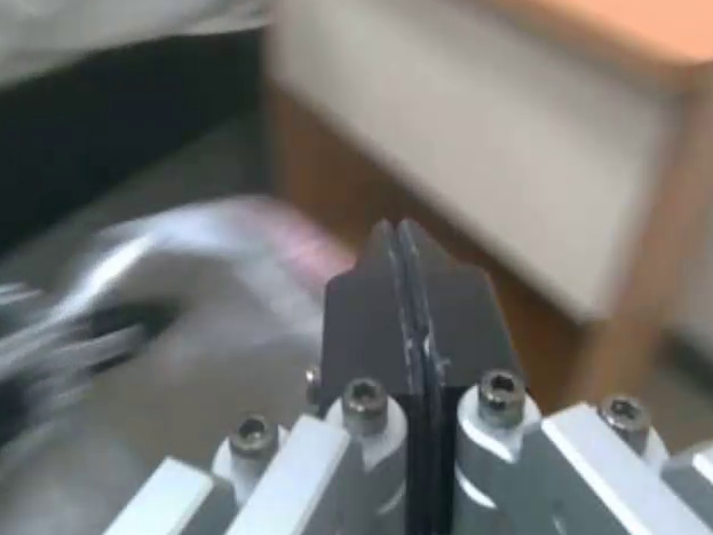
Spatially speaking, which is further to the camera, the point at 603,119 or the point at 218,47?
the point at 218,47

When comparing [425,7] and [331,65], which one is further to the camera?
[331,65]

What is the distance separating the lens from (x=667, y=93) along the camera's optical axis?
32.4 centimetres

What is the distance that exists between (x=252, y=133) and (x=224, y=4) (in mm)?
185

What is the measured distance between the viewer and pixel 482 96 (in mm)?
425

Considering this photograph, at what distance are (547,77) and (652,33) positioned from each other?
0.07 metres

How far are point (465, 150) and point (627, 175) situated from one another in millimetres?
132

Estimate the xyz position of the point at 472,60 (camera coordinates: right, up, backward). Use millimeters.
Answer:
(87, 119, -421)

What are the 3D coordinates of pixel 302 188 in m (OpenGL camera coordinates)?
(-0.067, 0.073, -0.683)

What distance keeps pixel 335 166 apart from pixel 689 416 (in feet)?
1.63

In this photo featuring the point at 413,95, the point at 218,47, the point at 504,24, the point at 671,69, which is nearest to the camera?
the point at 671,69

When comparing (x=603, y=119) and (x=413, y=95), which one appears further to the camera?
(x=413, y=95)

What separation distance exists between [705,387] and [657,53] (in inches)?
20.60

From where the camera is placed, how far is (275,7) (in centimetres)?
58.0

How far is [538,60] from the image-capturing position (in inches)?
14.91

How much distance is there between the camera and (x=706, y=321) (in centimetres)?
71.6

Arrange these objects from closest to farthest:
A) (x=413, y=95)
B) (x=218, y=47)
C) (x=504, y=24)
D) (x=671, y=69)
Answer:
(x=671, y=69), (x=504, y=24), (x=413, y=95), (x=218, y=47)

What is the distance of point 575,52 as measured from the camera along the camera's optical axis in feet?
1.17

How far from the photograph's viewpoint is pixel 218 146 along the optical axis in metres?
0.70

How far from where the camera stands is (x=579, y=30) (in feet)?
1.14

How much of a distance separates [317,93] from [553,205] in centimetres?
27.6

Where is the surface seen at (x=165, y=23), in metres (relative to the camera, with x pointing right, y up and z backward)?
(-0.185, 0.176, -0.526)

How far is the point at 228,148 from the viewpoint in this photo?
0.72m
